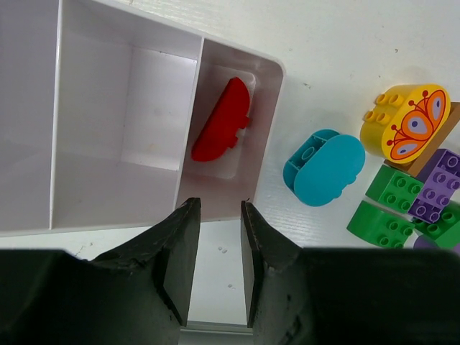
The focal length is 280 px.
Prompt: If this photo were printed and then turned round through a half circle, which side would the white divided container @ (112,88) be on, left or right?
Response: Right

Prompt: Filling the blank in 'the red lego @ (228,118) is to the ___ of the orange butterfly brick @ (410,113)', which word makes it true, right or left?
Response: Left

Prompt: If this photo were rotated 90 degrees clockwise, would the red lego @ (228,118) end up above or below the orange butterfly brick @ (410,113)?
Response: Above

